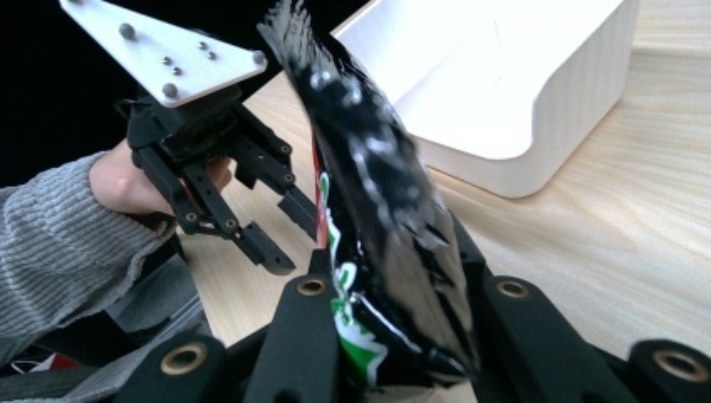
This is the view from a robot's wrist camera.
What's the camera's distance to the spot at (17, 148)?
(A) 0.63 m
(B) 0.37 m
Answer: (A)
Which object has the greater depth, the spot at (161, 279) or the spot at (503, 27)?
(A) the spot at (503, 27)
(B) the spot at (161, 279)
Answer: (B)
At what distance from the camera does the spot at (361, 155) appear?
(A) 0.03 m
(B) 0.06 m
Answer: (B)
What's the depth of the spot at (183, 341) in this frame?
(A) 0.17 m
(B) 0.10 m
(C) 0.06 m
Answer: (C)
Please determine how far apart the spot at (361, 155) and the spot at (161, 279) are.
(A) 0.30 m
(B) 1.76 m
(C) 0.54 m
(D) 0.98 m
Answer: (B)
